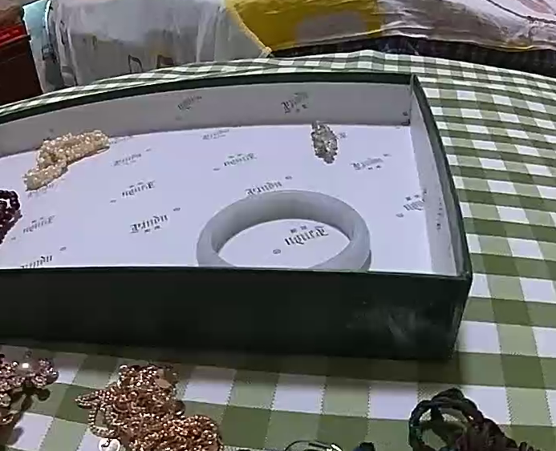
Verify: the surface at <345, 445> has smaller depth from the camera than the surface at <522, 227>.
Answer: Yep.
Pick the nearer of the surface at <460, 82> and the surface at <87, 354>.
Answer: The surface at <87, 354>, I think.
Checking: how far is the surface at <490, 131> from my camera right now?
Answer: 31.1 cm, roughly.
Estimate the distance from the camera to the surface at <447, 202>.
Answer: Estimated at 17.4 cm.
